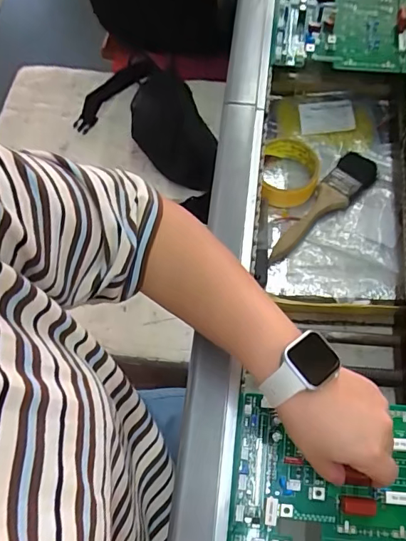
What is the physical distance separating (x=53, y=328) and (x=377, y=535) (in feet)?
0.996

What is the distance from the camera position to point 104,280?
1.169ft

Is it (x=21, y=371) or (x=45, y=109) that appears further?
(x=45, y=109)

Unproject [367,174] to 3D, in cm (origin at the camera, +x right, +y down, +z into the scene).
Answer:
(21.9, -11.9, 60.6)

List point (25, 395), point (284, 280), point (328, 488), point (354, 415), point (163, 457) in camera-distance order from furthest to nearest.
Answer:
1. point (284, 280)
2. point (163, 457)
3. point (328, 488)
4. point (354, 415)
5. point (25, 395)

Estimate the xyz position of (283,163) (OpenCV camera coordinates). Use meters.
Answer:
(0.112, -0.137, 0.638)

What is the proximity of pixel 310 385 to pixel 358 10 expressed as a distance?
21.90 inches

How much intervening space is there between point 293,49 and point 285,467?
495 mm

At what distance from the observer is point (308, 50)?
597 mm

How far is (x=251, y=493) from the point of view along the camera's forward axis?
13.64 inches

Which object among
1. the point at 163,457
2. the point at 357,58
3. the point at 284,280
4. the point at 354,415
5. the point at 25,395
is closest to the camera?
the point at 25,395

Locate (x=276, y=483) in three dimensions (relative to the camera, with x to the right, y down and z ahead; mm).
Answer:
(64, 185, 352)

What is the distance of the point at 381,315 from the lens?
0.521 m

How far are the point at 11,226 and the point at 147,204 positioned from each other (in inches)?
4.62

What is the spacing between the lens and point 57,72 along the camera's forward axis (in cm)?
94.7

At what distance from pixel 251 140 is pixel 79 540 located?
436 mm

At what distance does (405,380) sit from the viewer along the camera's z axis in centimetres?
45.6

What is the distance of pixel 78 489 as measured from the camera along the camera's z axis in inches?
9.60

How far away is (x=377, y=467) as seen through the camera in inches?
11.34

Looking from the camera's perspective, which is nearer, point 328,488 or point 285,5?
point 328,488

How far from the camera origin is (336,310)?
0.519 m

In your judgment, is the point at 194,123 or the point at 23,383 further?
the point at 194,123

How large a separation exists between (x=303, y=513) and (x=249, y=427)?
0.087m
